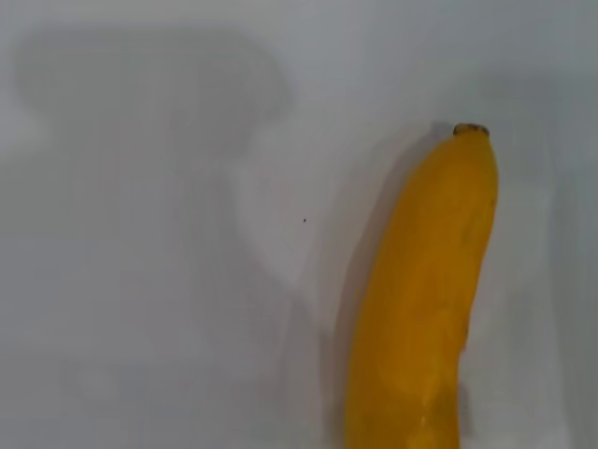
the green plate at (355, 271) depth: Not in the image
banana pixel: (425, 299)
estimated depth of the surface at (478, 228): 232 millimetres
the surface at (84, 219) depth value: 223 millimetres
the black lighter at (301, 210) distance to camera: No black lighter visible
